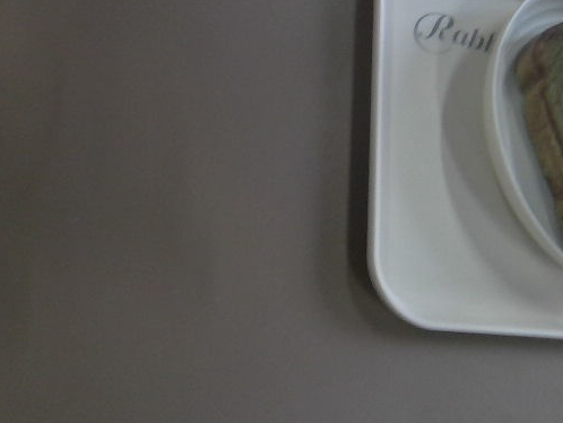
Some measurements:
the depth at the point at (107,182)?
0.232 m

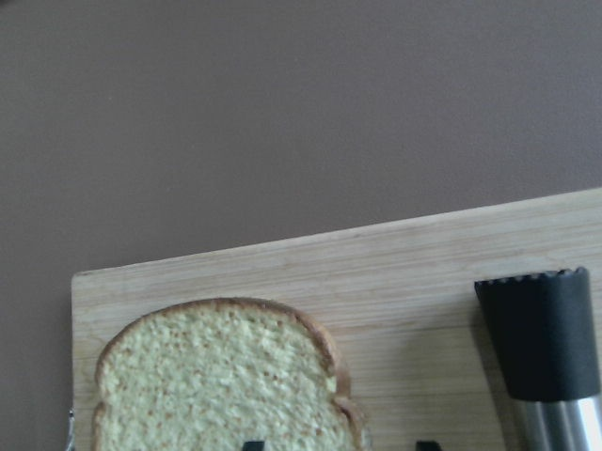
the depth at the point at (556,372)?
0.119 m

